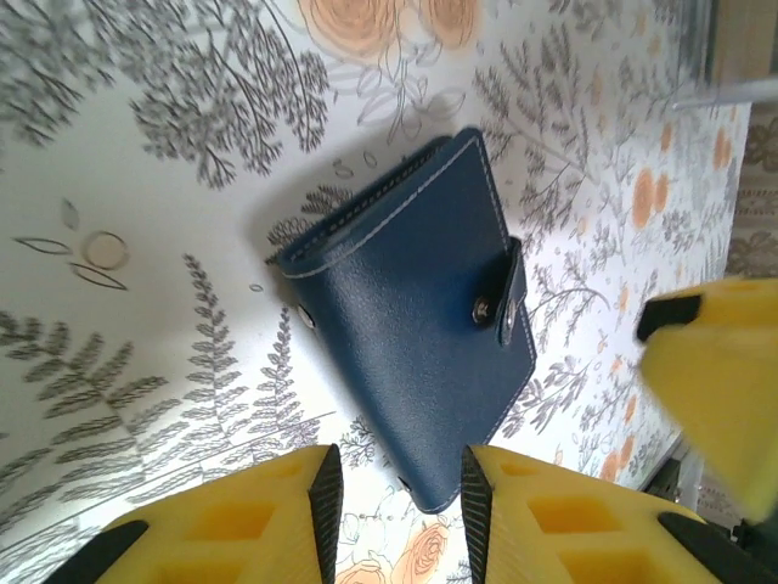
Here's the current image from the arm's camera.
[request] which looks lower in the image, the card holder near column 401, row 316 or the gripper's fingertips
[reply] The gripper's fingertips.
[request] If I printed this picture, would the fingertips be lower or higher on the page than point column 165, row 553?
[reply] Higher.
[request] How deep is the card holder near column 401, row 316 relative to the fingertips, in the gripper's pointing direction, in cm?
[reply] 4 cm.
